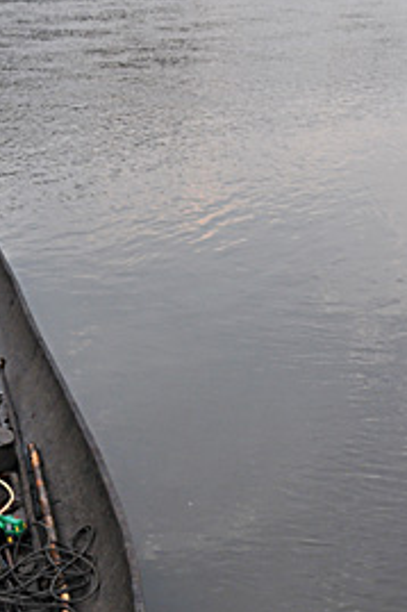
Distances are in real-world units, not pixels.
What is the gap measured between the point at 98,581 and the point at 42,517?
749 millimetres

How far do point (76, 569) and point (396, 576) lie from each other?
77.7 inches

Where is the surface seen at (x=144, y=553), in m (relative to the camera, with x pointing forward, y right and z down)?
(5.64, -0.36, 1.51)

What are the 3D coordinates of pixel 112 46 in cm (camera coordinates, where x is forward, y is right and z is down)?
(2863, -270, -752)

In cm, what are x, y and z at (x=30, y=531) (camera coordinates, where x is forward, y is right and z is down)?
(509, -95, 124)

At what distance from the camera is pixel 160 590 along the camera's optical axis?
5.35 meters

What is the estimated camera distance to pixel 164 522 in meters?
6.00

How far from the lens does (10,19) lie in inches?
1348

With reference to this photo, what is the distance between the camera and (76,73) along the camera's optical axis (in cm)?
2340

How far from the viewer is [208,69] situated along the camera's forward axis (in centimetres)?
2510

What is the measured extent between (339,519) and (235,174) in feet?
30.3

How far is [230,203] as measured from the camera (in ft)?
43.0

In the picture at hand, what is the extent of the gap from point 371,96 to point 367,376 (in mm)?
15022

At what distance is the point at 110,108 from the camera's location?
19.4 meters

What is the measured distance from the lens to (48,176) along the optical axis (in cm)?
1416

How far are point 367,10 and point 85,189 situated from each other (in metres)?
36.5

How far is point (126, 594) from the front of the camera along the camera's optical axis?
14.0 feet
